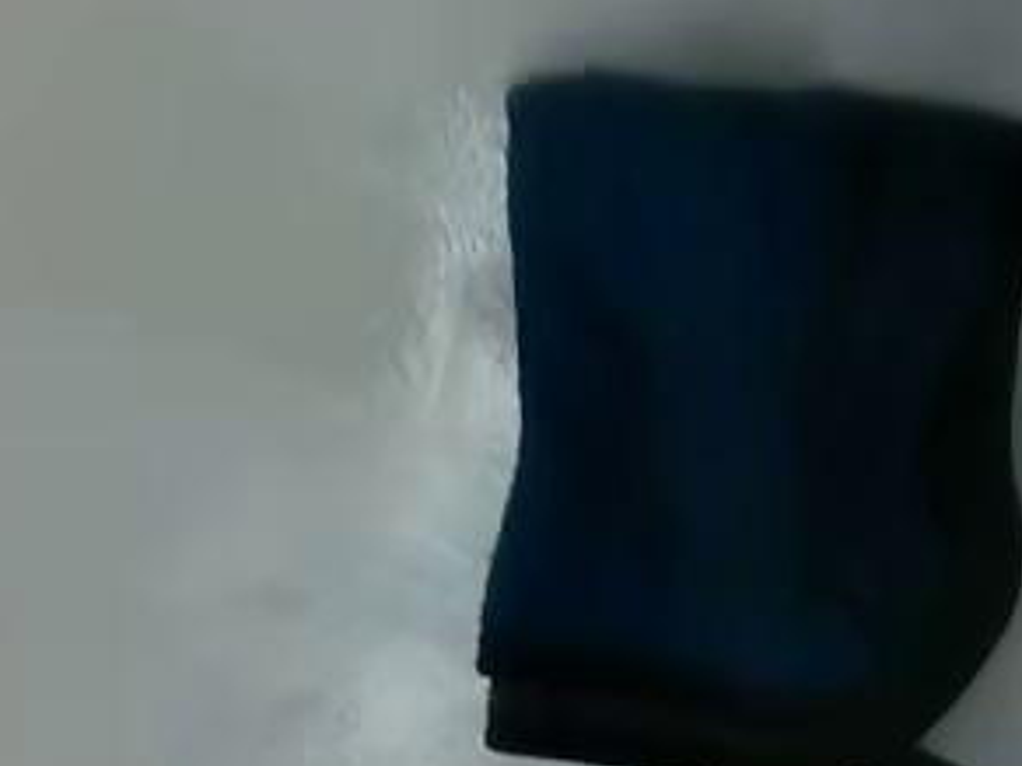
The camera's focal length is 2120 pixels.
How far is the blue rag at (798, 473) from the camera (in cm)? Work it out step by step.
Actual size ≈ 8.9 cm
Endpoints: (520, 458), (1016, 485)
Size in the image = √((1016 - 520)² + (485 - 458)²) = 497 px
Depth = focal length × actual size / size in the image = 2120 × 8.9 / 497 = 38.0 cm
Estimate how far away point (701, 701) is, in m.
0.39
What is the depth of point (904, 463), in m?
0.38
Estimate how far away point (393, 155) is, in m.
0.37
